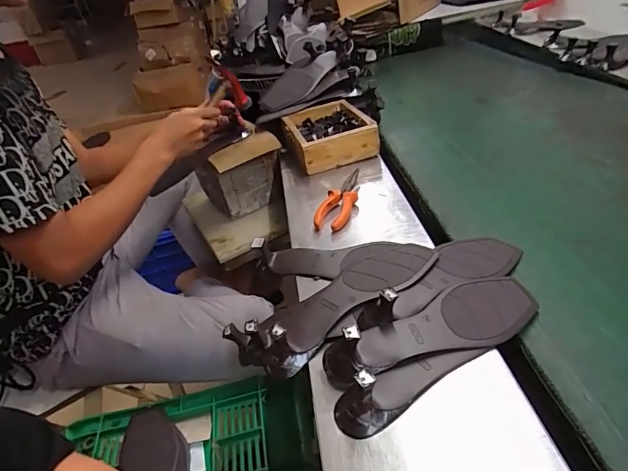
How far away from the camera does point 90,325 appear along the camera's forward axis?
0.666m

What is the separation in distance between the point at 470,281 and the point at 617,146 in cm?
49.1

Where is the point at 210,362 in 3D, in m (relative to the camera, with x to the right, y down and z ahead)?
(-0.168, 0.206, 0.661)

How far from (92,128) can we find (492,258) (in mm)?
1640

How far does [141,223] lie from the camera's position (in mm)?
983

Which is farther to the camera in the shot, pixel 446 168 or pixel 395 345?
pixel 446 168

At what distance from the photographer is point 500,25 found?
4.540 ft

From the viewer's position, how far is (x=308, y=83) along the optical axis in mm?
921

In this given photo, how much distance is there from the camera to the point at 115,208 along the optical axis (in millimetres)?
656

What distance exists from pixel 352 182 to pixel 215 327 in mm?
333

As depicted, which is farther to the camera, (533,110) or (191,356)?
(533,110)

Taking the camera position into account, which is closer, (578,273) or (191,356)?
(578,273)

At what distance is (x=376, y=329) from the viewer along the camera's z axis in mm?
445

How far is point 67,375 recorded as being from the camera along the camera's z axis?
2.296 feet

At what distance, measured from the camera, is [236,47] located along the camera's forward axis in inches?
45.86

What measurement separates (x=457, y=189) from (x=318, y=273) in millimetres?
310

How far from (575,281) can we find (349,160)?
0.429 meters

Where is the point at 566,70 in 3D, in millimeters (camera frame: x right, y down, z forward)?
(654, -428, 1058)

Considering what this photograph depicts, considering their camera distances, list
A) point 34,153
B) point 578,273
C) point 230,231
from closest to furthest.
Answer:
point 578,273 → point 34,153 → point 230,231

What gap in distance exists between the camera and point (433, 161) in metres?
0.766

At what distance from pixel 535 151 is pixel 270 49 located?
73.9 centimetres

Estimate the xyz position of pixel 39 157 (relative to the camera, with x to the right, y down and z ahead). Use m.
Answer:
(-0.402, -0.115, 0.598)

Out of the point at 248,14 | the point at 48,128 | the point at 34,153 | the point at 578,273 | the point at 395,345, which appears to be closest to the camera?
the point at 395,345
